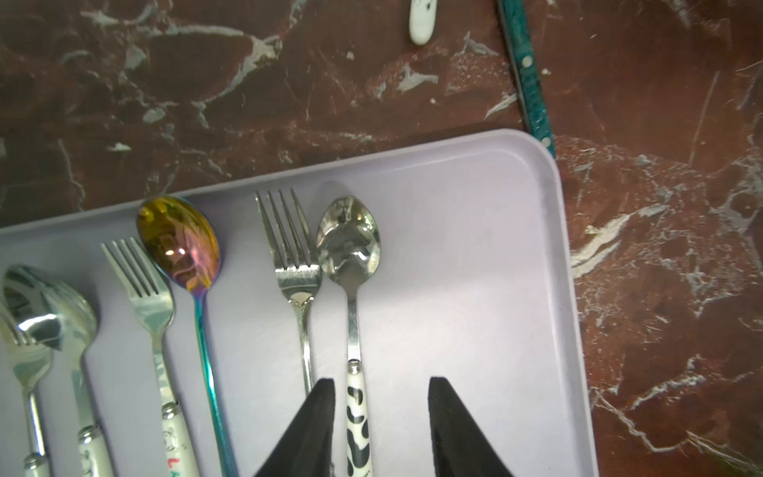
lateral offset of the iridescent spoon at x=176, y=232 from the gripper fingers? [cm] Left by 10.8 cm
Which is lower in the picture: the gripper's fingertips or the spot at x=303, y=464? The spot at x=303, y=464
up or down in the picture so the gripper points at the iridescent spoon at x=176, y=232 Up
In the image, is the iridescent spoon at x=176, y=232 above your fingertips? Yes
